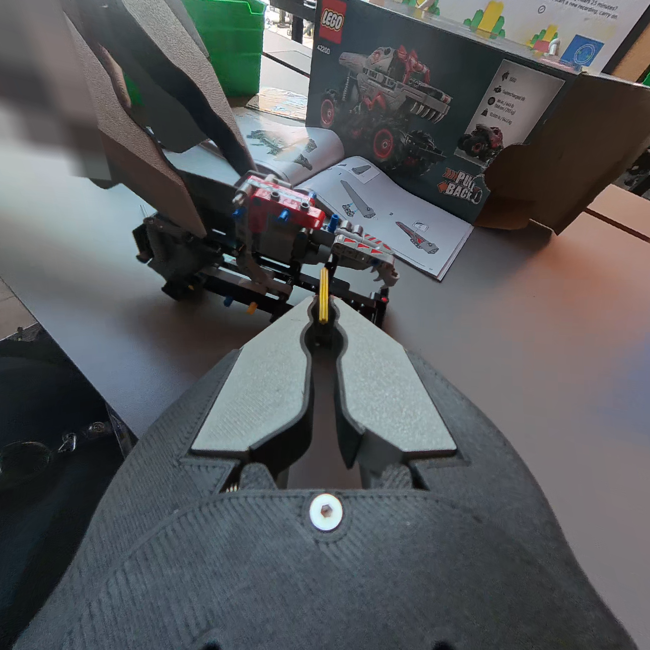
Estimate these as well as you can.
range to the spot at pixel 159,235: 161 millimeters
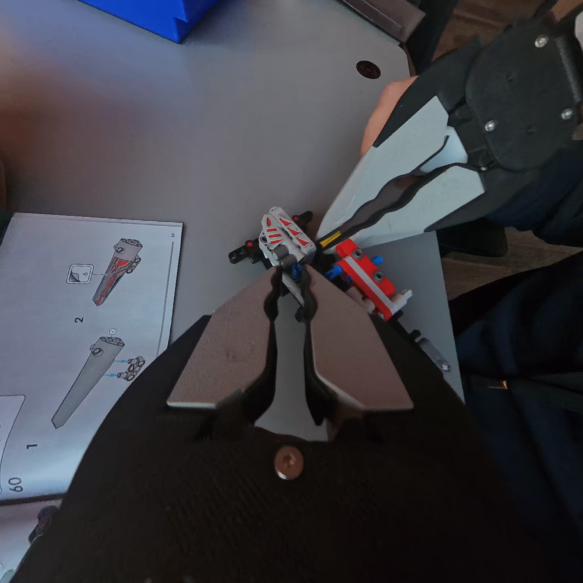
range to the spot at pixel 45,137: 219 millimeters
